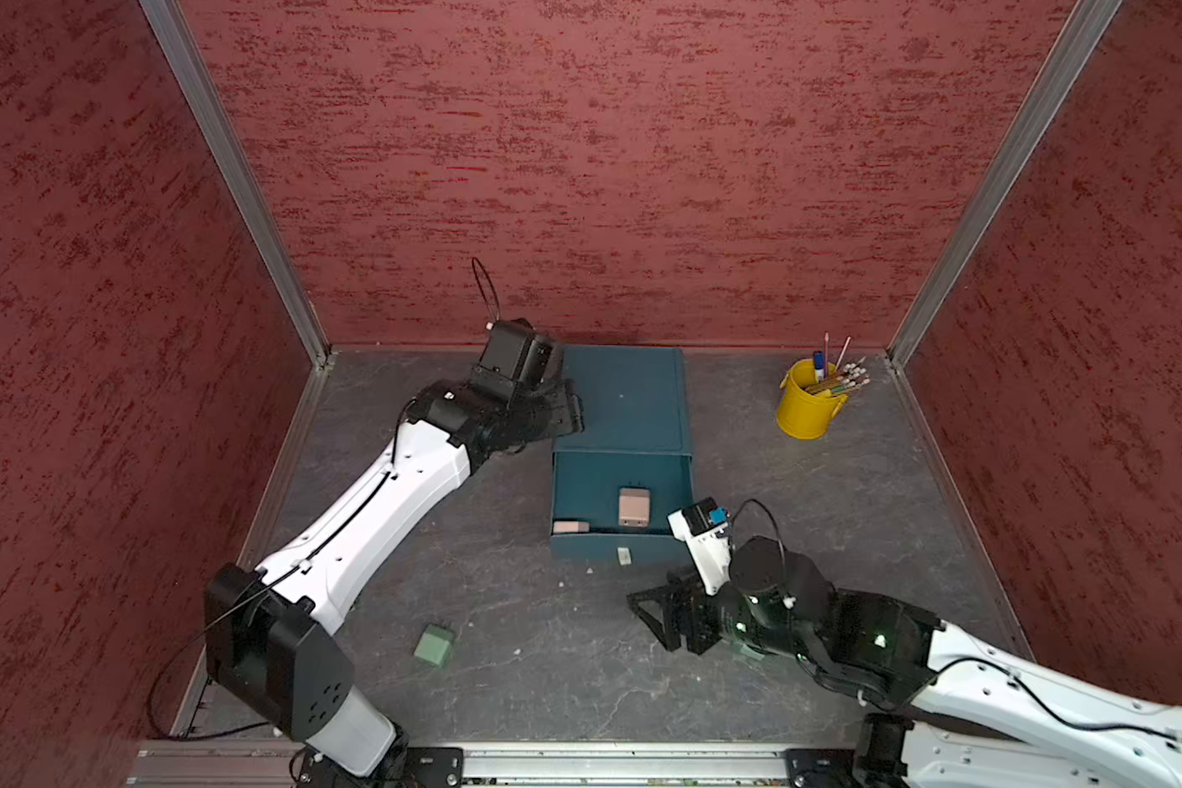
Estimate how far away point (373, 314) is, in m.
1.207
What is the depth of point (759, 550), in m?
0.547
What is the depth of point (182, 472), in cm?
84.8
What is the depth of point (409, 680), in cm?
83.3
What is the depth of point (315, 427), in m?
1.135
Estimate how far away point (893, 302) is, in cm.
118.9
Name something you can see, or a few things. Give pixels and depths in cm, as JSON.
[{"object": "green plug", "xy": [435, 645], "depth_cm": 84.2}, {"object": "yellow pen cup", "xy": [804, 414], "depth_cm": 105.9}, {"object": "pens in cup", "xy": [842, 375], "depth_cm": 96.8}]
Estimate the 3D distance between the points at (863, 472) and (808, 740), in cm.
45.9
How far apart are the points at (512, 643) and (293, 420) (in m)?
0.638
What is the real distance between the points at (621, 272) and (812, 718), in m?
0.770
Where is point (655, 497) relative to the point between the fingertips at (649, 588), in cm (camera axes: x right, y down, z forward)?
2.1, -8.9, 12.3
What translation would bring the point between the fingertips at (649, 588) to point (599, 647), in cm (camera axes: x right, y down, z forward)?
-5.5, 12.9, 15.2
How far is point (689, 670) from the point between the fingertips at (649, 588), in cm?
21.5
